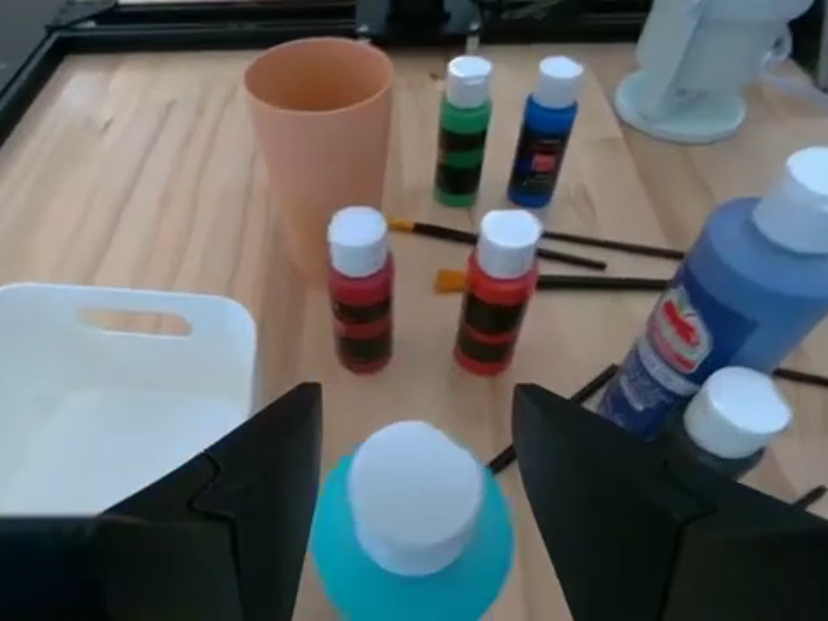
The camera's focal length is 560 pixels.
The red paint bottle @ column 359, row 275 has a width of 3 cm.
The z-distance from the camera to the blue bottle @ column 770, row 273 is 18 cm.
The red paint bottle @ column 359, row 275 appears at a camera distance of 26 cm.
